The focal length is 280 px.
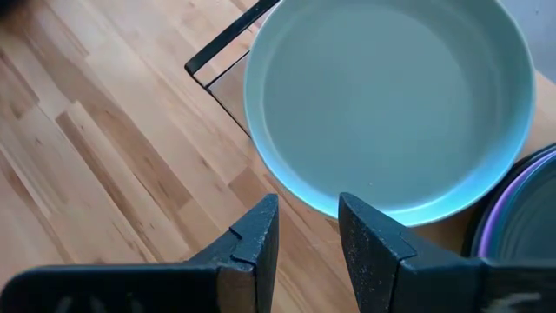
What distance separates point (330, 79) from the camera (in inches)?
8.06

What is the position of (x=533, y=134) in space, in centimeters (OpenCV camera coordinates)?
(18.4, -1.7, 20.4)

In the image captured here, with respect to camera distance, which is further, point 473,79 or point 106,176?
point 106,176

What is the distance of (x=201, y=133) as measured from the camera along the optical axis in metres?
0.39

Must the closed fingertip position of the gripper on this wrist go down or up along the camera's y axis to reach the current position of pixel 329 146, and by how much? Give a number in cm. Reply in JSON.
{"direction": "up", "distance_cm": 2.6}

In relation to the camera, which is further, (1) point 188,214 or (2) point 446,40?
(1) point 188,214

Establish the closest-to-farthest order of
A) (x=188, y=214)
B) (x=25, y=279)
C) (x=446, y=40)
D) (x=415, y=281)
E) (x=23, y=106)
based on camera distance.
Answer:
1. (x=25, y=279)
2. (x=415, y=281)
3. (x=446, y=40)
4. (x=188, y=214)
5. (x=23, y=106)

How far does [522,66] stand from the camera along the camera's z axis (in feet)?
0.55

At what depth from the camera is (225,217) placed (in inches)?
14.35

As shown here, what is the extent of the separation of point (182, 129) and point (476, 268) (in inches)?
15.44

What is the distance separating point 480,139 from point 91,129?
0.46m

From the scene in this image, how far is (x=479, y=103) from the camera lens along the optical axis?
0.594 feet

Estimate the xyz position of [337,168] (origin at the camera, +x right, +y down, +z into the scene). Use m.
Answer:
(0.038, 0.008, 0.196)

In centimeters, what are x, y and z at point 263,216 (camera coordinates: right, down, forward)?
(-0.5, 1.7, 8.1)

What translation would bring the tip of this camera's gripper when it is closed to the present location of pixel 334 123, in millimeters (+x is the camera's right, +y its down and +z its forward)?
(26, -43, 92)

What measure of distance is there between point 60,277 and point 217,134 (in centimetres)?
35.9

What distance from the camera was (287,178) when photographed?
0.19m

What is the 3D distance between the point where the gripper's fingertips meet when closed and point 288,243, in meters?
0.26

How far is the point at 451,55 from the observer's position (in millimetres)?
190

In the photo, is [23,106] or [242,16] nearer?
[242,16]

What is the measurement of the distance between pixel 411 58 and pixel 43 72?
0.51 m

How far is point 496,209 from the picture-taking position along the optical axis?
164 millimetres

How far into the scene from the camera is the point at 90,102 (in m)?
0.41

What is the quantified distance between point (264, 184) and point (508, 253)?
10.15 inches

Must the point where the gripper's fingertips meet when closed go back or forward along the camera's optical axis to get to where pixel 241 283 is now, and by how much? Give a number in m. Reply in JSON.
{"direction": "back", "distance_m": 0.064}

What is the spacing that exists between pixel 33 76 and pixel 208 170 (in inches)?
12.61

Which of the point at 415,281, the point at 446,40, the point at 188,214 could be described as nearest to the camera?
the point at 415,281
